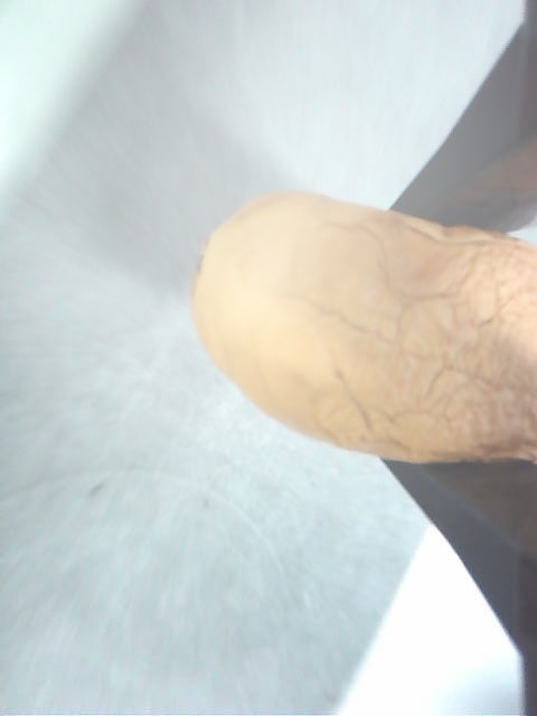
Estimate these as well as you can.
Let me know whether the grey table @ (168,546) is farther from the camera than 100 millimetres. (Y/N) Y.
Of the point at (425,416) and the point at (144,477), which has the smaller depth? The point at (425,416).
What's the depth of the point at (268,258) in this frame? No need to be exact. Approx. 87 millimetres.
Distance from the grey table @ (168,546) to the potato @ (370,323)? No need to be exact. Approx. 139 millimetres.
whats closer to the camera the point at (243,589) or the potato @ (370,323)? The potato @ (370,323).
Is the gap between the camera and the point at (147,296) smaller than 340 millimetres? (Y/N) Y.
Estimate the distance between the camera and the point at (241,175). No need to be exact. Approx. 181 millimetres.
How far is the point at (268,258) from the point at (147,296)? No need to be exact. Approx. 97 millimetres.
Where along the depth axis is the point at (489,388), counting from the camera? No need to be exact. Approx. 86 millimetres.
